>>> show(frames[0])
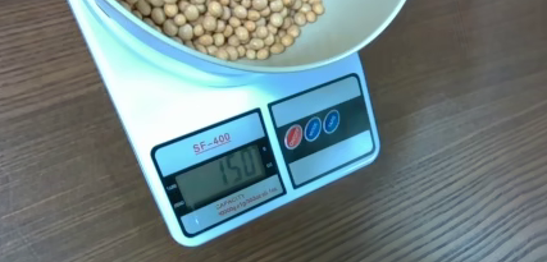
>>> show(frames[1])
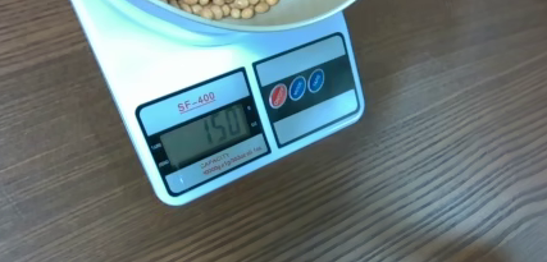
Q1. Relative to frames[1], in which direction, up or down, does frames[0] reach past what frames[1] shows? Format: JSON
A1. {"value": "up"}

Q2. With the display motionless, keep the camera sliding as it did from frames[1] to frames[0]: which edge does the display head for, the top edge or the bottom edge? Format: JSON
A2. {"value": "the bottom edge"}

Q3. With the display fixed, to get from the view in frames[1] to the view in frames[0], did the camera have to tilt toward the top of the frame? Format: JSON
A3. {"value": "yes"}

